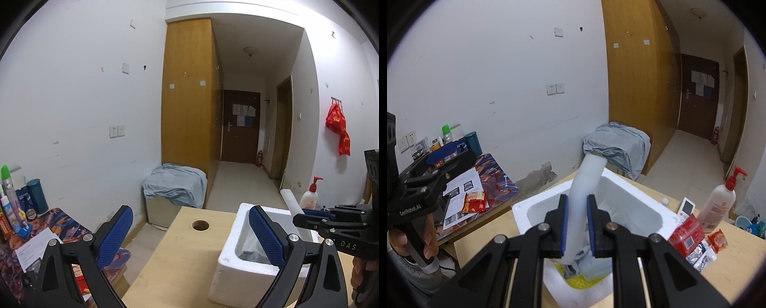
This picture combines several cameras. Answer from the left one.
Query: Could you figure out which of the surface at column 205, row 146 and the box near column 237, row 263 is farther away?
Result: The surface at column 205, row 146.
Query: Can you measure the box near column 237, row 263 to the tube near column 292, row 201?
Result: 11.7 cm.
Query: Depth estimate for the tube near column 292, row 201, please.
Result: 16.9 cm.
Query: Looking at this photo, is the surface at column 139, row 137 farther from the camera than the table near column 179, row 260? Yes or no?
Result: Yes.
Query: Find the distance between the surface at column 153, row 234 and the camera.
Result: 134.8 cm.
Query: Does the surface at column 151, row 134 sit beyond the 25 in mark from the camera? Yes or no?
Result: Yes.
